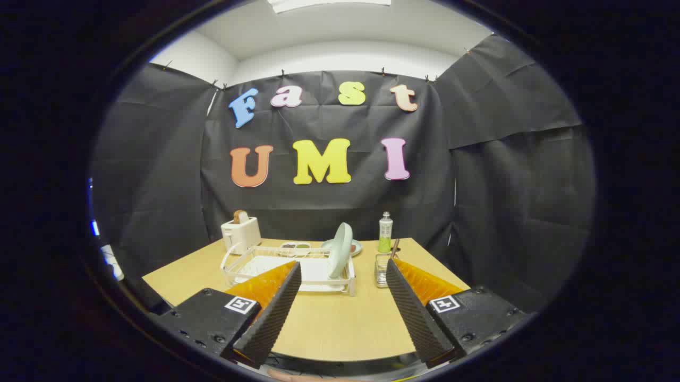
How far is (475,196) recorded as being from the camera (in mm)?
794

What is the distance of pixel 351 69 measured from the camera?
97.8cm

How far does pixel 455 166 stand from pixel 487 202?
40.0 cm

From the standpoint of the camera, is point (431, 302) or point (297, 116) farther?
point (297, 116)

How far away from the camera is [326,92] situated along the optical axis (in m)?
0.980

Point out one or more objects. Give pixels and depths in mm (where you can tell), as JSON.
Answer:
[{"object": "small basket", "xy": [381, 269], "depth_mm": 471}, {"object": "spoon", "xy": [394, 248]}, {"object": "wooden bench", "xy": [340, 323]}, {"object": "white dish rack", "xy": [316, 269], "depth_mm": 562}, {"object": "pale plate", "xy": [340, 250]}, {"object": "toaster", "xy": [240, 234], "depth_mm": 639}]

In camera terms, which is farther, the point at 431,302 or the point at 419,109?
the point at 419,109

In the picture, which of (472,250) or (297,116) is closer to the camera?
(472,250)

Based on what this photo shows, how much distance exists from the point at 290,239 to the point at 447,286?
1.030 meters

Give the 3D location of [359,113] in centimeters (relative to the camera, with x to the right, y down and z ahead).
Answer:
(10.0, -62.9, 101.0)

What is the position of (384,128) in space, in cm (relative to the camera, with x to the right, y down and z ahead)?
(26.1, -50.3, 101.7)

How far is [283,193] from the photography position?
99.5 centimetres

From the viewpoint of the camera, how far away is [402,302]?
9.3cm

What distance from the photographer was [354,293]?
403mm

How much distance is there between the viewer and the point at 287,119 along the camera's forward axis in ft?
3.186

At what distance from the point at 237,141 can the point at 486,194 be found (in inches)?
62.77

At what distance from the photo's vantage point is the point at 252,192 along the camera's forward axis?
97.6cm

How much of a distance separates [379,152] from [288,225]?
2.502 ft
